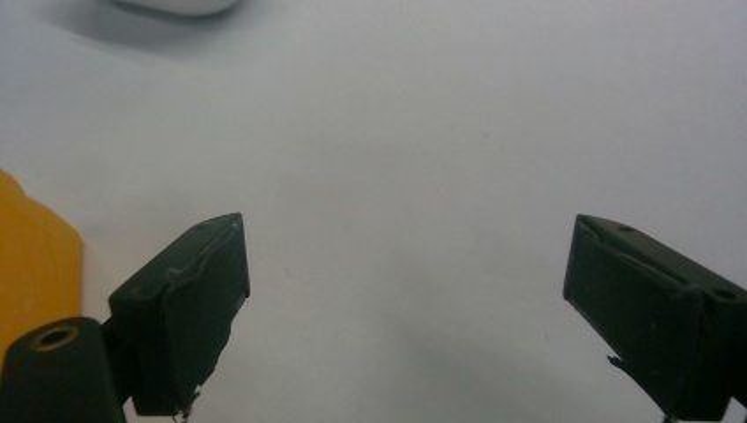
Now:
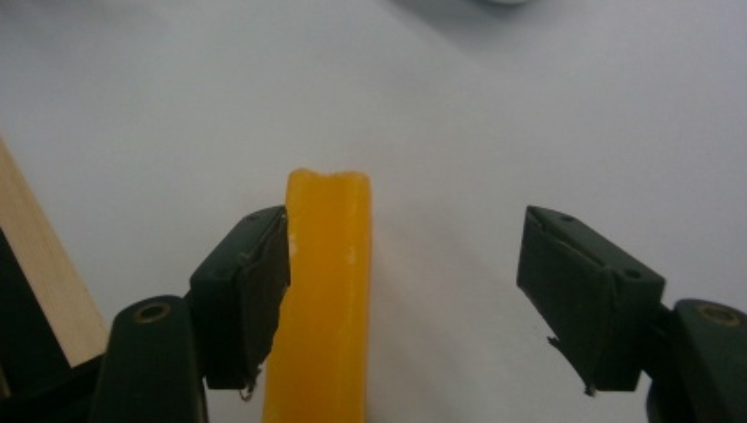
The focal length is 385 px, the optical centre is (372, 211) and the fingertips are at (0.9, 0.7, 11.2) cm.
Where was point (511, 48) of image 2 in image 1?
[220, 48]
